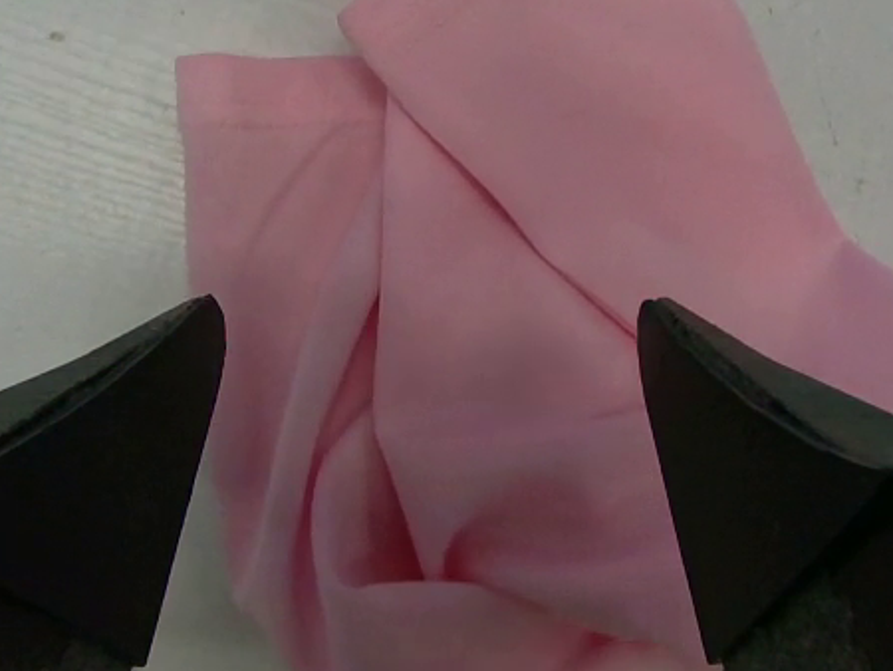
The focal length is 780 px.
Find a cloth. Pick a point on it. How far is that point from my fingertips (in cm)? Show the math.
Where the fingertips would meet: at (432, 313), depth: about 14.9 cm
Cloth: at (437, 215), depth: about 20.7 cm
Forward = object depth - fingertip depth = 20.7 - 14.9 = 5.8 cm
Right of the fingertips: about 0.0 cm
Down from the fingertips: about -1.9 cm
Distance = sqrt(forward^2 + right^2 + down^2) = sqrt(5.8^2 + 0.0^2 + (-1.9)^2) = 6.1 cm
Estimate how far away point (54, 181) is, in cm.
19.5
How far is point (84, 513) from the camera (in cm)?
9.4
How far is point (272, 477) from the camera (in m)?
0.191
